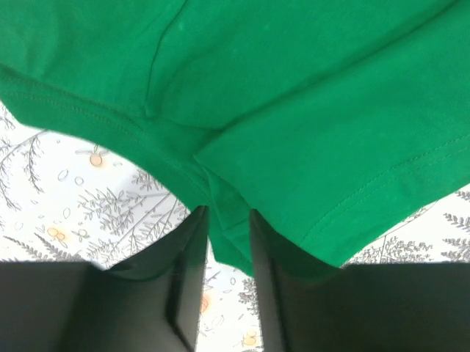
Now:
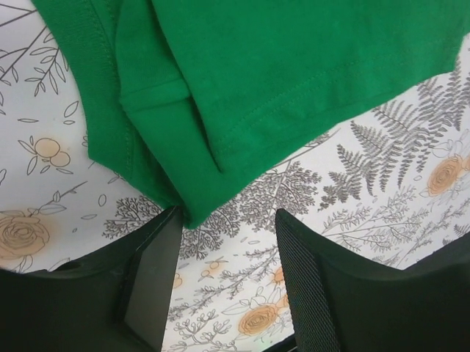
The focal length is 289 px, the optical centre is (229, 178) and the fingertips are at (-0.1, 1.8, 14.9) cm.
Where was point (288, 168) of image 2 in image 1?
[386, 242]
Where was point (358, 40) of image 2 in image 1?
[419, 134]
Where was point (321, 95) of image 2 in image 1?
[391, 189]
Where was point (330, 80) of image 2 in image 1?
[397, 175]
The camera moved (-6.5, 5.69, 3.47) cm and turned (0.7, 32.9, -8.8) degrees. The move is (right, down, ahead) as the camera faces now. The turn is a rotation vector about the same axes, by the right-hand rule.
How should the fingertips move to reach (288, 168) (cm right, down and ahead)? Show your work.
In image 1: (386, 242)
Lens distortion: small
With the camera's turn undone = (386, 242) rotated by (-0.7, -32.9, 8.8) degrees = (197, 247)
Parallax in x = 197 - 288 = -91 px
Pixels from centre = 197 - 229 = -32 px
Depth = (focal length × move right - pixels from centre × move ahead) / parallax = (289 × (-6.5) - (-32) × 3.47) / (-91) = (-1878.5 - (-111.04)) / (-91) = -1767.46 / (-91) = 19.4 cm
Right of the camera = (x - centre x) × depth / focal length = (288 - 229) × 19.4 / 289 = 4.0 cm
Down from the camera = (y - centre y) × depth / focal length = (168 - 178) × 19.4 / 289 = -0.7 cm
From the fingertips = (right, down, depth) - fingertips = (4.0, -0.7, 19.4) - (-0.1, 1.8, 14.9) = (4.1, -2.5, 4.5) cm
If I closed now, would that point be between the fingertips? no
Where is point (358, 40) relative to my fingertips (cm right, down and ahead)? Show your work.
In image 1: (419, 134)
Lens distortion: small
With the camera's turn undone = (419, 134) rotated by (-0.7, -32.9, 8.8) degrees = (235, 158)
Parallax in x = 235 - 358 = -123 px
Pixels from centre = 235 - 229 = 6 px
Depth = (focal length × move right - pixels from centre × move ahead) / parallax = (289 × (-6.5) - 6 × 3.47) / (-123) = (-1878.5 - 20.82) / (-123) = -1899.32 / (-123) = 15.4 cm
Right of the camera ≈ 7.0 cm
Down from the camera ≈ -7.5 cm
From the fingertips = (right, down, depth) - fingertips = (7.0, -7.5, 15.4) - (-0.1, 1.8, 14.9) = (7.1, -9.3, 0.5) cm
If I closed now, would that point be between the fingertips? no
